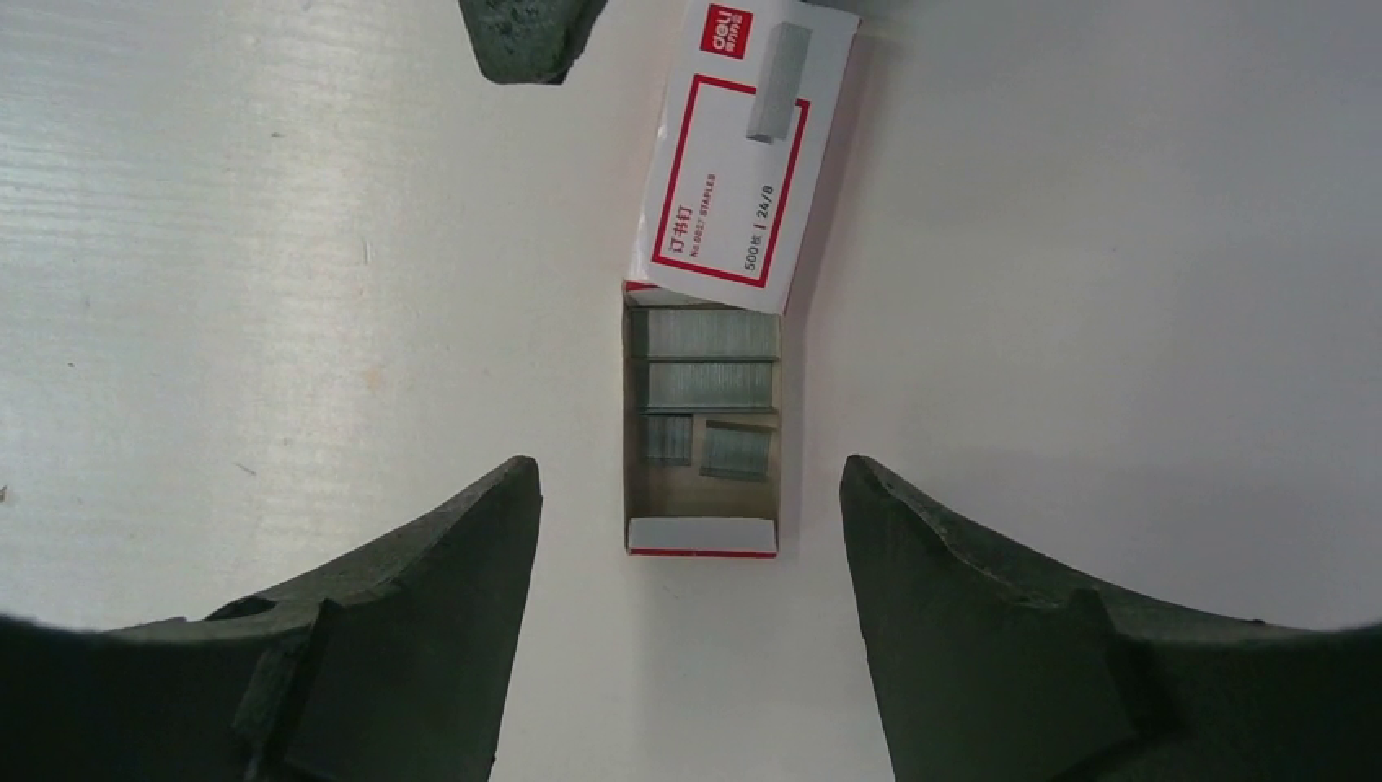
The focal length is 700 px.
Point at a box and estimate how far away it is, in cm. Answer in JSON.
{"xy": [755, 77], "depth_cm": 15.5}
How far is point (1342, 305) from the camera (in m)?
0.18
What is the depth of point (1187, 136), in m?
0.17
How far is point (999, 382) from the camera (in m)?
0.18
